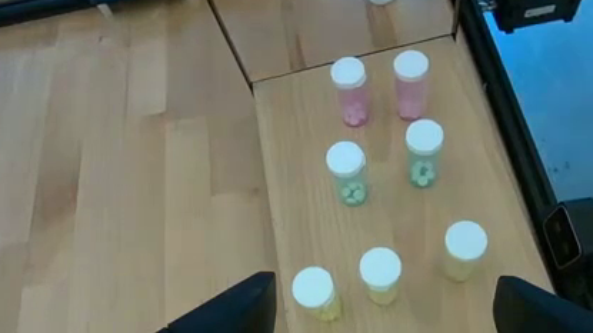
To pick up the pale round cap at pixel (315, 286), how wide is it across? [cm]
2.7 cm
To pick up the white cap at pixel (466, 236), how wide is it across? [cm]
2.6 cm
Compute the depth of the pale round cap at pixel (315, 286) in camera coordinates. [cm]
29.5 cm
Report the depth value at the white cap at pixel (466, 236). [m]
0.296 m
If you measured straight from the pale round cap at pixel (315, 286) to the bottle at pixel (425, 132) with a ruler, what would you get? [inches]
5.3 in
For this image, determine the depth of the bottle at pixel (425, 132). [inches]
13.0 in
